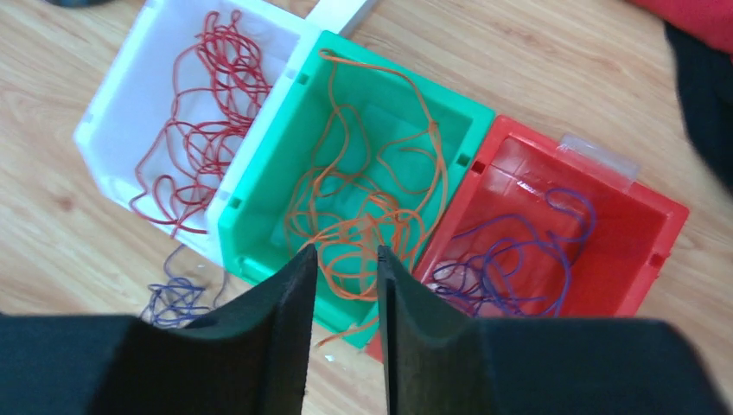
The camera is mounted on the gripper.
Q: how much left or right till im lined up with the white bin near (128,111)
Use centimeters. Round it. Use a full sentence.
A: The lateral offset of the white bin from the gripper fingertips is 17 cm left.
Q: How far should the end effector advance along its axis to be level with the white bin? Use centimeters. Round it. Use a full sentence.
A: To be level with the white bin, the gripper must still advance 14 cm.
